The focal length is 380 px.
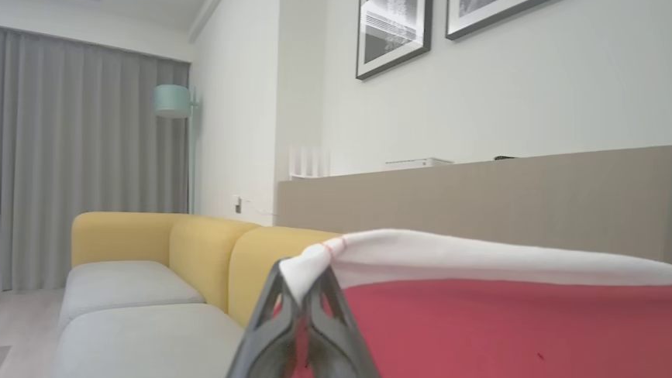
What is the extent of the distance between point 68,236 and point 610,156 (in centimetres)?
360.3

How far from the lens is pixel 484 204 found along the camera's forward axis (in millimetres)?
947

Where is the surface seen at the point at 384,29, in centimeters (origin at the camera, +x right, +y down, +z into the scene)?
(19.7, -66.0, 168.5)

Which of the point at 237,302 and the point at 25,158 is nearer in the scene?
the point at 237,302

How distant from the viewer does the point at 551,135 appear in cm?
109.8

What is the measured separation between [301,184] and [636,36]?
117.4cm

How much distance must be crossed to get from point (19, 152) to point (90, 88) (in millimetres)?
790

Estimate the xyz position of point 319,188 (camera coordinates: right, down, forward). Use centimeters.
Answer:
(-6.8, 0.0, 157.4)

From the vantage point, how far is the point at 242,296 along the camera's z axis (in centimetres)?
136.2

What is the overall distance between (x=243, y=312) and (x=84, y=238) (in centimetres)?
170.0

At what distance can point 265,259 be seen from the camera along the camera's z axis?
4.069 ft

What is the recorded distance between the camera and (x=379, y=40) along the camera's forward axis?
170.6cm

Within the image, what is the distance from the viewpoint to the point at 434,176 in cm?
108.4

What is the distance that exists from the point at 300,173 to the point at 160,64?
7.835 ft

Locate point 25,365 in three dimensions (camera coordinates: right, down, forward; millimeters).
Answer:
(-1393, 783, 1461)

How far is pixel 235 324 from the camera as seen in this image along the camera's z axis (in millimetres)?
1240

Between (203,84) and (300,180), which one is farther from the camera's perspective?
(203,84)

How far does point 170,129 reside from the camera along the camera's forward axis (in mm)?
3547

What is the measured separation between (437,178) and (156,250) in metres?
2.168

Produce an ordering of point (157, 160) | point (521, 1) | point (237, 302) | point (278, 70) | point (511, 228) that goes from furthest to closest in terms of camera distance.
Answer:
point (157, 160), point (278, 70), point (237, 302), point (521, 1), point (511, 228)

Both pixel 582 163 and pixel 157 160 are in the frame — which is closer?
pixel 582 163

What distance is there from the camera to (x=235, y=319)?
4.686 ft

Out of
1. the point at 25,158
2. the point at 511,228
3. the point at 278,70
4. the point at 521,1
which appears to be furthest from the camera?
the point at 25,158
